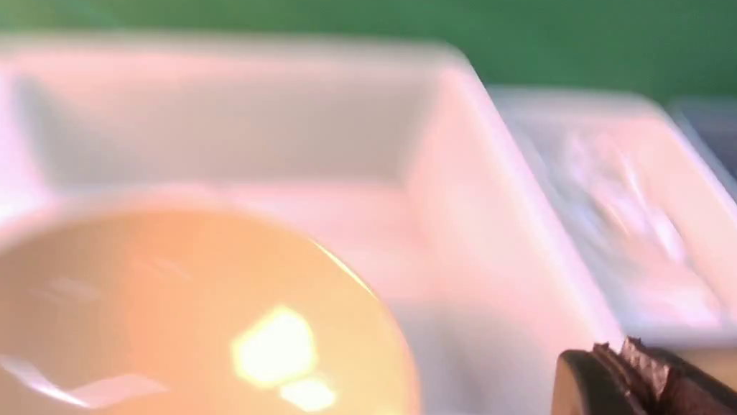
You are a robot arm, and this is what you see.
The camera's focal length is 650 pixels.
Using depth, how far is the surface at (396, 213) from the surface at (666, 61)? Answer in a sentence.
As the crow flies, the surface at (396, 213) to the surface at (666, 61) is 32.3 centimeters.
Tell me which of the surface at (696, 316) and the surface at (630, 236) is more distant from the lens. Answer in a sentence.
Comparing the surface at (630, 236) and the surface at (696, 316), the more distant object is the surface at (630, 236).
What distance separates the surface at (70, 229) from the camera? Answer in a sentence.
Measured from the camera, the surface at (70, 229) is 31.1 centimeters away.
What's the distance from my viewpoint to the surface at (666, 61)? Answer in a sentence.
Looking through the camera, the surface at (666, 61) is about 67.3 centimeters away.
